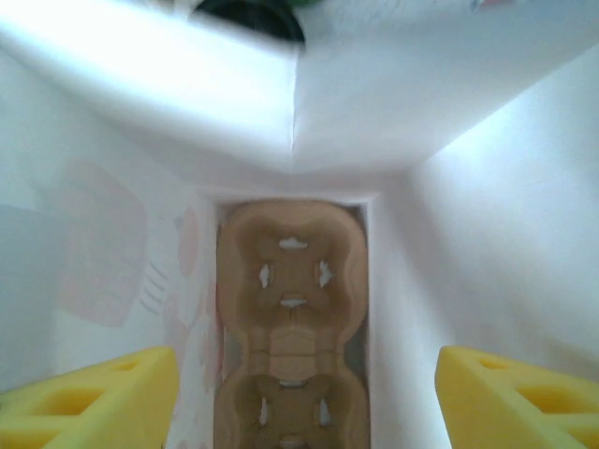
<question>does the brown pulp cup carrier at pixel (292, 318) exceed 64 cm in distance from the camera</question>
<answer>no</answer>
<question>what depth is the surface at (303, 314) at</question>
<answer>27.4 cm</answer>
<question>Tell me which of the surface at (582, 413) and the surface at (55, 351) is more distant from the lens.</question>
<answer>the surface at (55, 351)</answer>
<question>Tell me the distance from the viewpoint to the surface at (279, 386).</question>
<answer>27.6 cm</answer>
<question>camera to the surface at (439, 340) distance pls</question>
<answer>14.8 cm</answer>
